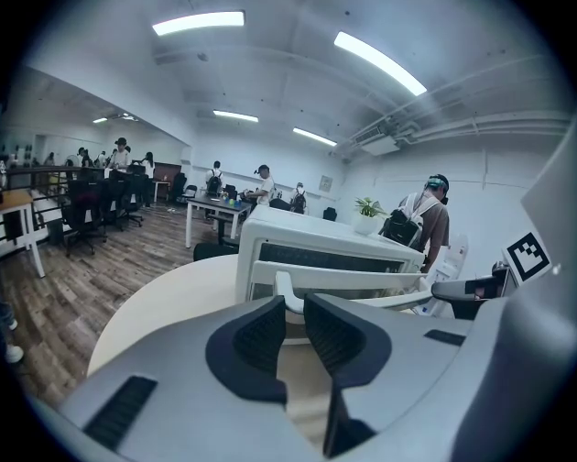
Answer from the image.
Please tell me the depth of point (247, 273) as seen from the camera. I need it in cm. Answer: 18cm or so.
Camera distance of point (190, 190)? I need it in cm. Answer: Roughly 388cm.
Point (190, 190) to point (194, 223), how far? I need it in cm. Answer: 182cm
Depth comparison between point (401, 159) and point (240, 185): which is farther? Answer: Point (240, 185), it's more distant.
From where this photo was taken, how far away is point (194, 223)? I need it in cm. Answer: About 289cm from the camera.
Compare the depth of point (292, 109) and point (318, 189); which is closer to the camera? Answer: That's point (292, 109).
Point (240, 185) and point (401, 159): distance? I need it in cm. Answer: Just about 447cm.
